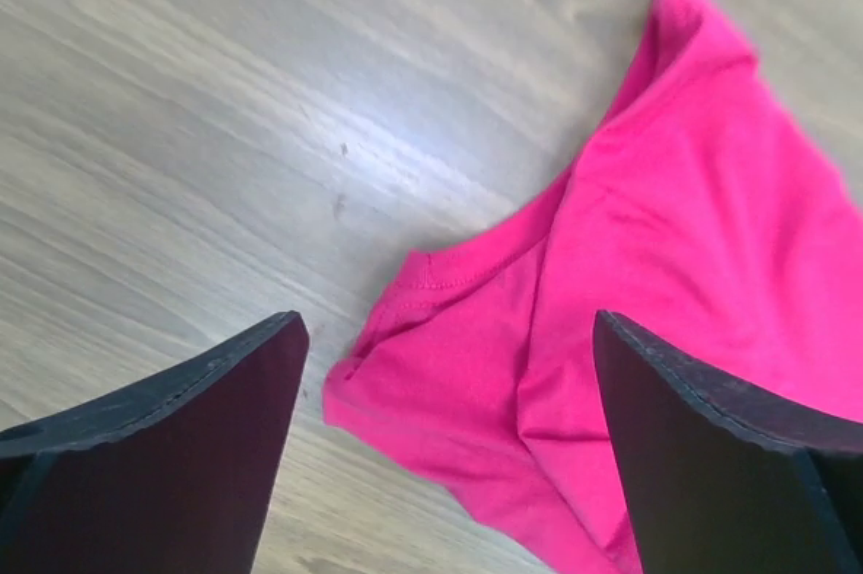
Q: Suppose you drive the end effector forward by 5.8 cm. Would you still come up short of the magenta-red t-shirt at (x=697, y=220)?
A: Yes.
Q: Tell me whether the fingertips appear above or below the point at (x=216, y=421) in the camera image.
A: Above.
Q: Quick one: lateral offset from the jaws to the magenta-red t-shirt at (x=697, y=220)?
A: 10.6 cm right.
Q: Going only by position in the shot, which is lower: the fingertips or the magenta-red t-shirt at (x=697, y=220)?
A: The fingertips.
